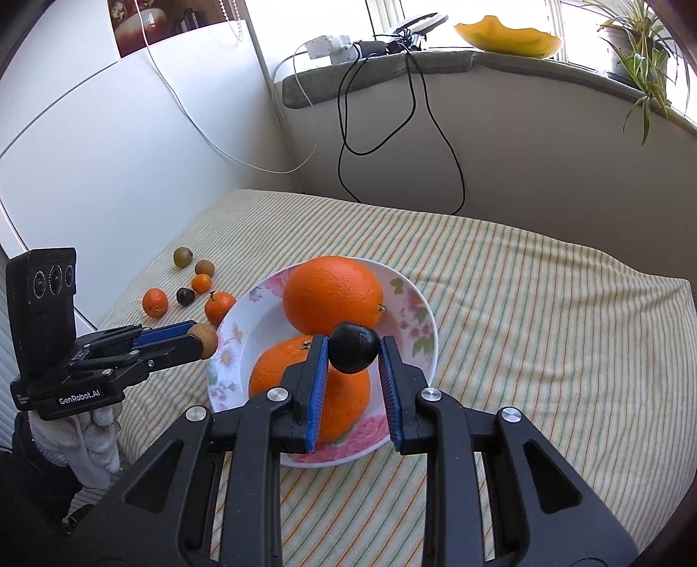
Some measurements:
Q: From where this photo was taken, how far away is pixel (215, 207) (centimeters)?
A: 48.8 centimeters
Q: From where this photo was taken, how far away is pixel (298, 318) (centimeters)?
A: 18.7 centimeters
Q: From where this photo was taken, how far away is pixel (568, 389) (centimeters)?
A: 13.5 centimeters
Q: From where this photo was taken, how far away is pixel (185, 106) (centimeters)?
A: 37.0 centimeters
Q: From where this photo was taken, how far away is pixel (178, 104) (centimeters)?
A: 35.6 centimeters
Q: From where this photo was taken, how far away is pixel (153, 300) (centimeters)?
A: 27.8 centimeters
